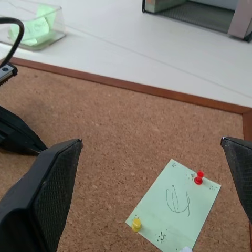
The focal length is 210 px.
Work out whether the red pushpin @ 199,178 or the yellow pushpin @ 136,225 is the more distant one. The red pushpin
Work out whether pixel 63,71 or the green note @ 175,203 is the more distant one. Pixel 63,71
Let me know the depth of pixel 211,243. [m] 0.149 m
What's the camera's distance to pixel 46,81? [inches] 11.7 in
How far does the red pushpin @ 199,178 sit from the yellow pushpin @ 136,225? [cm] 6.9 cm
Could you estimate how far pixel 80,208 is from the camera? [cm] 16.7 cm
